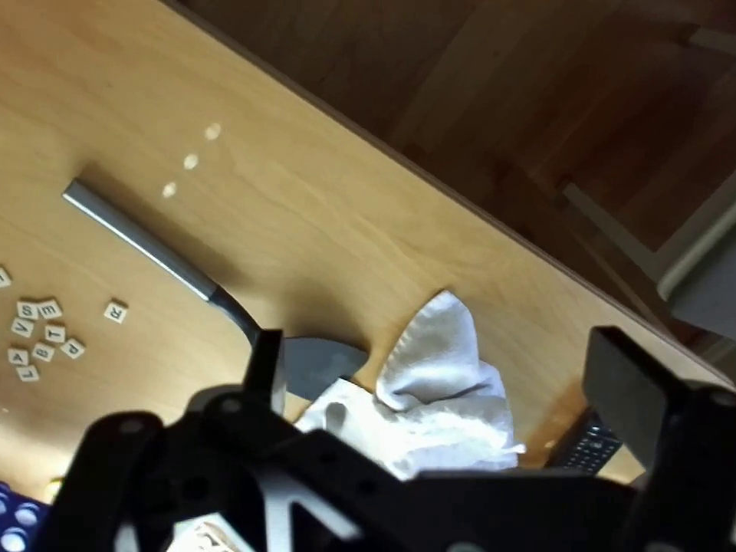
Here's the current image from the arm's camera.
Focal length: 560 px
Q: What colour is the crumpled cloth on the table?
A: The crumpled cloth is white.
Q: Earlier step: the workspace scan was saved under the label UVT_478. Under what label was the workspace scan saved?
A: UVT_478
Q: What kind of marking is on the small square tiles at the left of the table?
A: Single printed letters
Q: How far is the surface at x=723, y=253 from me, looking through this camera? A rough figure will do.
A: The camera is 92 cm from the surface at x=723, y=253.
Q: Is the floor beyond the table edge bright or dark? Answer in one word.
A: Dark
